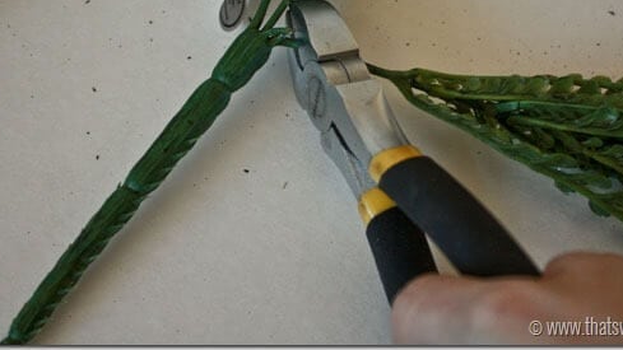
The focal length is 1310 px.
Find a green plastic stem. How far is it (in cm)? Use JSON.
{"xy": [145, 177], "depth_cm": 54.0}
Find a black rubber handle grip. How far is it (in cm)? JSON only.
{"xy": [454, 219], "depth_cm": 46.4}
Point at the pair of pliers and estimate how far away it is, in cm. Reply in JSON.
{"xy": [390, 162], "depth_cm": 49.8}
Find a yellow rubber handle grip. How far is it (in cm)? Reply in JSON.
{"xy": [390, 159], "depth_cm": 49.8}
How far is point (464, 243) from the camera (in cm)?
45.6
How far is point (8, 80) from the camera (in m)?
0.577
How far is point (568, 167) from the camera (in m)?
0.534
